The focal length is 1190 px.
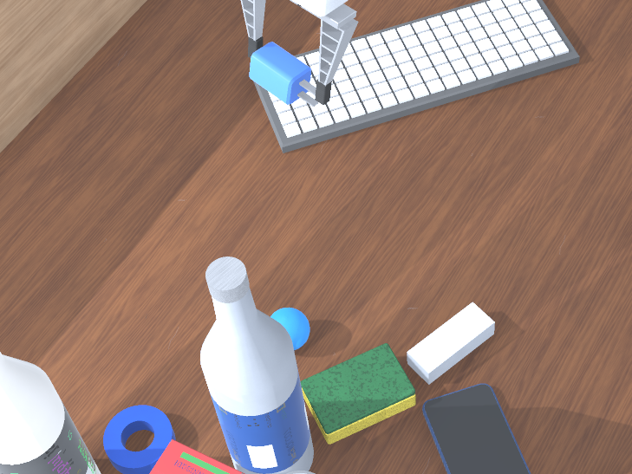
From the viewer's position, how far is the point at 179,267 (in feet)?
4.094

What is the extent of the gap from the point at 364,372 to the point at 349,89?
0.374 meters

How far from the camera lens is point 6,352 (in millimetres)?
1204

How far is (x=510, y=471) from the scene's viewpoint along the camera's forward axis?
3.519 feet

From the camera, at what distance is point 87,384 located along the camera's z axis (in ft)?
3.852

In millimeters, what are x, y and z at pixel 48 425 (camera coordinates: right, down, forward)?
(-214, 150, 951)

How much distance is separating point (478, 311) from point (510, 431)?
4.95 inches

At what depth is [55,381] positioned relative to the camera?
117.9cm

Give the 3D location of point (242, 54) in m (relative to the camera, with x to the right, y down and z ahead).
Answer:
(-0.088, -0.219, 1.424)

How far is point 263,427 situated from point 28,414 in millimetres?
191

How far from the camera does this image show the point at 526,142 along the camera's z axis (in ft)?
4.286

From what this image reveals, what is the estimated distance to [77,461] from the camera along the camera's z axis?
102.0cm

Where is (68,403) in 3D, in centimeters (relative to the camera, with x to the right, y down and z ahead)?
(-24.1, 16.2, 116.3)

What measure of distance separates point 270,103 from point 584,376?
0.475m

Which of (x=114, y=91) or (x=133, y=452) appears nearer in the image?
(x=133, y=452)

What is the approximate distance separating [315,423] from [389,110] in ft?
1.272

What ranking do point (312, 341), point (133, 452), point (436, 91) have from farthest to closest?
point (436, 91) → point (312, 341) → point (133, 452)

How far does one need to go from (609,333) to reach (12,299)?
60.8cm

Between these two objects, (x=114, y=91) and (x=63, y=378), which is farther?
(x=114, y=91)

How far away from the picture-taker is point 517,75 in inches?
53.15

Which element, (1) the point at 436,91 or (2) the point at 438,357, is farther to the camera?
(1) the point at 436,91

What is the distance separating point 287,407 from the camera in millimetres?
984

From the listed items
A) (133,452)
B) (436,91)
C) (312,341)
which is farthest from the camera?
(436,91)
